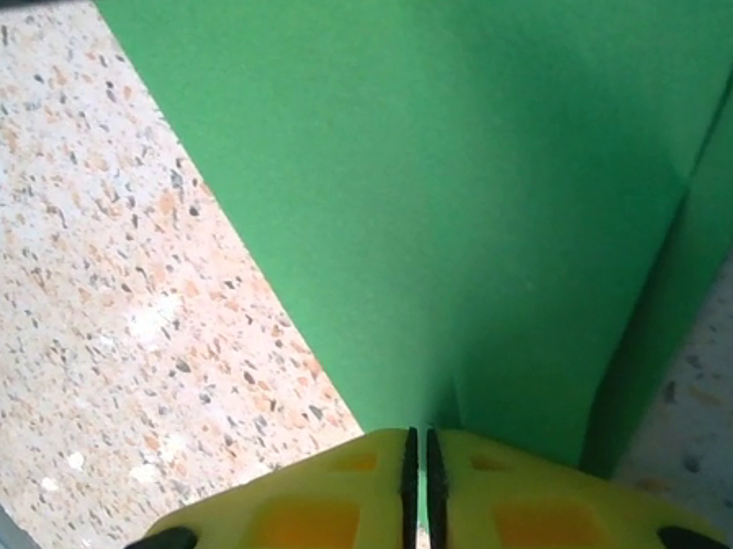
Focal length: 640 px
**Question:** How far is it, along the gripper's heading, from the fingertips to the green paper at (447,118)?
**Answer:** Around 0.7 centimetres to go.

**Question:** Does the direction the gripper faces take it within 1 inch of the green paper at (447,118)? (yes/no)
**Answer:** no

